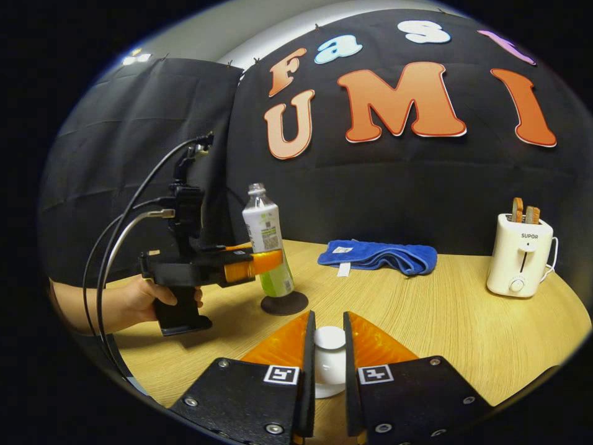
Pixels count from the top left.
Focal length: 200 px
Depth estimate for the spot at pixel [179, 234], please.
The spot at pixel [179, 234] sits about 21cm away.

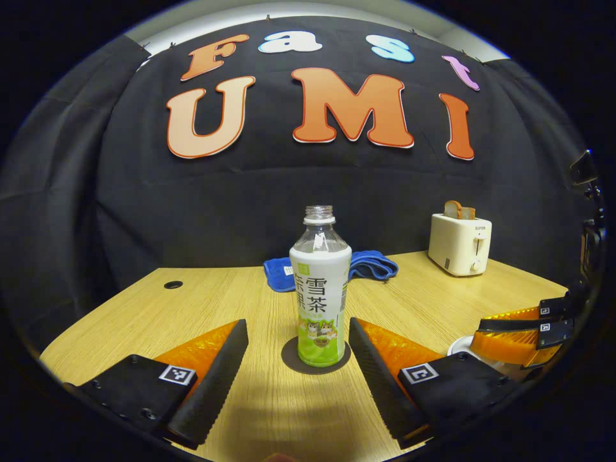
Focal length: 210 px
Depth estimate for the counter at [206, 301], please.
The counter at [206, 301] sits about 37cm away.

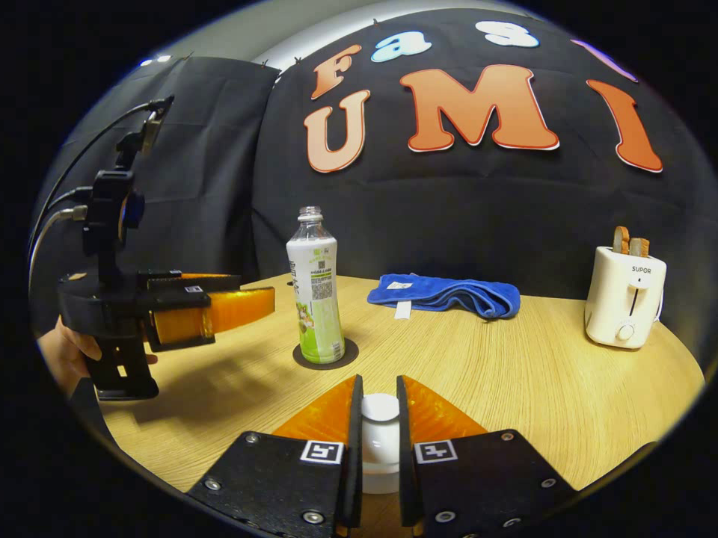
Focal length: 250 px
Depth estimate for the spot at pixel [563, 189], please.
The spot at pixel [563, 189] sits about 32cm away.

